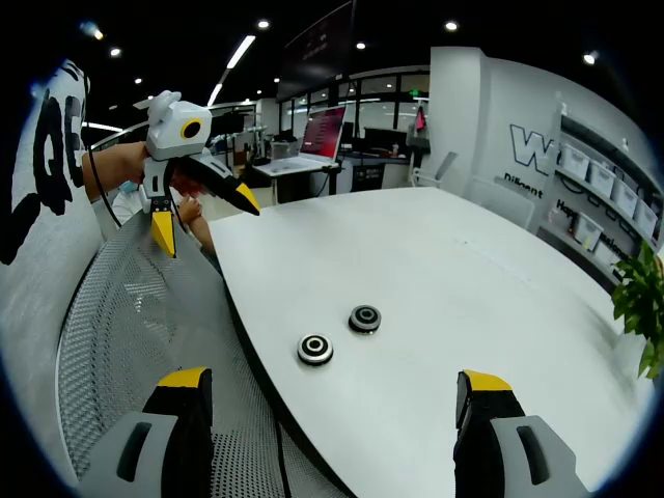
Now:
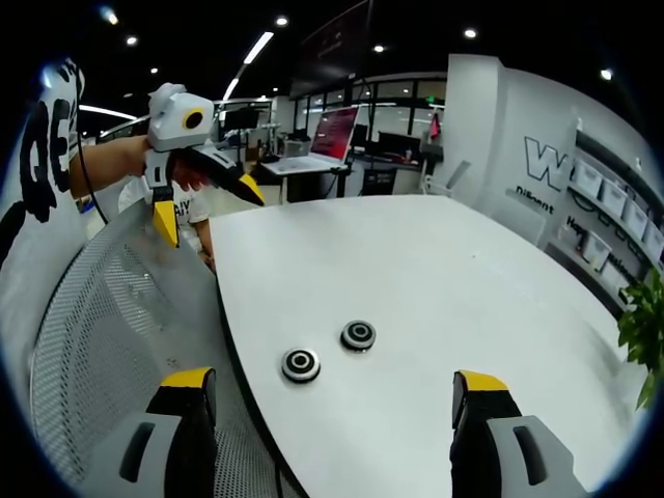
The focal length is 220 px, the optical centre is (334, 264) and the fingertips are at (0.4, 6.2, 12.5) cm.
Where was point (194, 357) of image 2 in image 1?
[206, 352]
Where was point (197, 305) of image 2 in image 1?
[207, 304]
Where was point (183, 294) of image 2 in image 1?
[192, 295]
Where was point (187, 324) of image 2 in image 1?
[198, 322]
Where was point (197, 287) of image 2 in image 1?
[205, 288]
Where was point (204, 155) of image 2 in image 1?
[202, 163]
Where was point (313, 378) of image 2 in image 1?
[327, 360]
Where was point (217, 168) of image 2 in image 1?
[214, 177]
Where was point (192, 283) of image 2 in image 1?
[200, 285]
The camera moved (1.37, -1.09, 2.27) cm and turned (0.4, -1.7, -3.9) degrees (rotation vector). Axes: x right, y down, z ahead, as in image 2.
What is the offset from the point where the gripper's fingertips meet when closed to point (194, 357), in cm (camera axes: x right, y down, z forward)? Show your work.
In image 1: (206, 352)
Lens distortion: too large to triangulate
Estimated depth: about 19.2 cm
Right of the camera: about -15.5 cm
Down from the camera: about 10.4 cm
Offset = (right, down, depth) - fingertips = (-15.5, 10.4, 19.2) - (0.4, 6.2, 12.5) = (-15.9, 4.2, 6.7) cm
Between the fingers? no
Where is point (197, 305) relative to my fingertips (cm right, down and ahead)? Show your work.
In image 1: (207, 304)
Lens distortion: too large to triangulate
Estimated depth: about 25.9 cm
Right of the camera: about -19.0 cm
Down from the camera: about 5.8 cm
Offset = (right, down, depth) - fingertips = (-19.0, 5.8, 25.9) - (0.4, 6.2, 12.5) = (-19.4, -0.4, 13.4) cm
Between the fingers? no
